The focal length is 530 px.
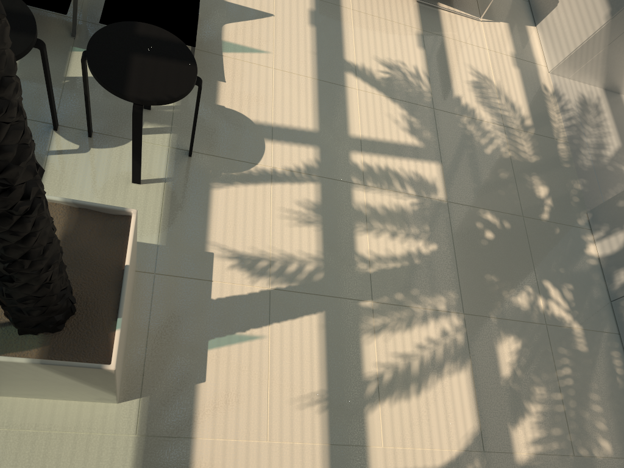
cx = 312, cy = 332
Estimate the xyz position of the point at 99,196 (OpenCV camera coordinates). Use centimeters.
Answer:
(-152, -98, 380)

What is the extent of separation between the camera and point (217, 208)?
13.3ft

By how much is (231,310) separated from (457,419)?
1854 mm

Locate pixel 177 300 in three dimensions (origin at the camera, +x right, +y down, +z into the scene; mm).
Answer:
(-932, -226, 3670)

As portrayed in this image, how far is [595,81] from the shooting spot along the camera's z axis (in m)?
6.29

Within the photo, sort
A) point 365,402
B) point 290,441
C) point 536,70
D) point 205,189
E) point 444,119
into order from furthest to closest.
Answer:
point 536,70 > point 444,119 > point 205,189 > point 365,402 > point 290,441

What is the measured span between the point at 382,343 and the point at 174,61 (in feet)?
7.92

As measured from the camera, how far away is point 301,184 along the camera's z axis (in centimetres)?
440

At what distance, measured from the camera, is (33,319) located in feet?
8.33

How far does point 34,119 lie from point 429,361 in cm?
344

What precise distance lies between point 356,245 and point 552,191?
240 centimetres

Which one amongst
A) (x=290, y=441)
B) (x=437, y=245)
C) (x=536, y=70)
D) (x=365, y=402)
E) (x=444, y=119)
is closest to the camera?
(x=290, y=441)

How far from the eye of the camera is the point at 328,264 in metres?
4.17

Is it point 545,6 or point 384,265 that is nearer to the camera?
point 384,265

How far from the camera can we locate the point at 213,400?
11.4ft

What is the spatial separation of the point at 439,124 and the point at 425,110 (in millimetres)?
199

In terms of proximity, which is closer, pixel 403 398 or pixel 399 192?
pixel 403 398

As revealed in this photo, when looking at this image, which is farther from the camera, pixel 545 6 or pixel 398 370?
pixel 545 6

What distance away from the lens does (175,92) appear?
3.38 m

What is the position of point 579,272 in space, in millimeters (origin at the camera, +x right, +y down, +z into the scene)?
(2526, -573, 5011)

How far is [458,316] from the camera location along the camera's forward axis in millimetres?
4362

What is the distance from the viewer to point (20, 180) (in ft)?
5.74

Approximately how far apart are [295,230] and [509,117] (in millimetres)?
3004
